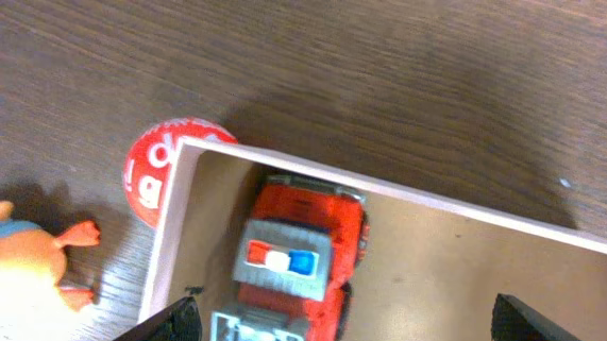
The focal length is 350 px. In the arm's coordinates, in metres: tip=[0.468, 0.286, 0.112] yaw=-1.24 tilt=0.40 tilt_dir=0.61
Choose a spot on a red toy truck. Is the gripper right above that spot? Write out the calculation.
Red toy truck: pixel (277, 330)
Going straight down, the gripper lands at: (355, 255)
Offset right in the picture ≈ -0.028 m
Offset up in the picture ≈ -0.023 m
Picture right, in the arm's axes = (cos(yaw), sin(yaw)) = (cos(-1.24), sin(-1.24)) = (0.325, -0.946)
Picture up, in the arm's axes = (-sin(yaw), cos(yaw)) = (0.946, 0.325)
Move = offset right × picture right + offset up × picture up = -0.028 × (0.325, -0.946) + (-0.023) × (0.946, 0.325) = (-0.031, 0.019) m
Goal = tip + move = (0.468, 0.286) + (-0.031, 0.019) = (0.437, 0.305) m
Length of the move = √((-0.031)² + 0.019²) = 0.036 m
Lined up (within 0.02 m)? 0.036 ≥ 0.02, so no
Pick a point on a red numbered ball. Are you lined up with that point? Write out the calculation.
Red numbered ball: pixel (150, 158)
Going straight down, the gripper lands at: (355, 255)
Offset right in the picture ≈ -0.098 m
Offset up in the picture ≈ 0.046 m
Picture right, in the arm's axes = (cos(yaw), sin(yaw)) = (cos(-1.24), sin(-1.24)) = (0.325, -0.946)
Picture up, in the arm's axes = (-sin(yaw), cos(yaw)) = (0.946, 0.325)
Move = offset right × picture right + offset up × picture up = -0.098 × (0.325, -0.946) + 0.046 × (0.946, 0.325) = (0.012, 0.108) m
Goal = tip + move = (0.468, 0.286) + (0.012, 0.108) = (0.480, 0.394) m
Length of the move = √(0.012² + 0.108²) = 0.109 m
Lined up (within 0.02 m)? 0.109 ≥ 0.02, so no
